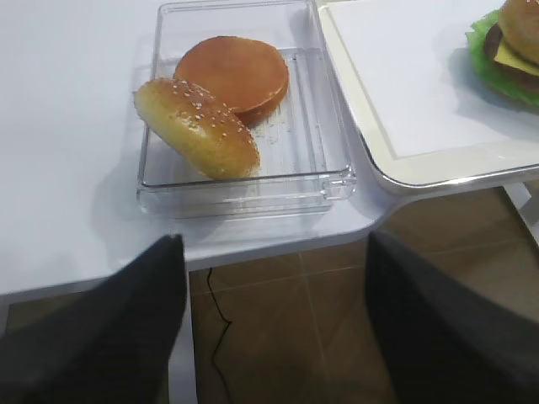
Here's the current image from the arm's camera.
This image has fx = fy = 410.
| lateral gap from the fingertips to the cheese (millimeters; positive means right) | 178 |
| gripper advance to level with the cheese (millimeters) | 221 |
| Up or down in image to aim the jaws at the cheese | up |
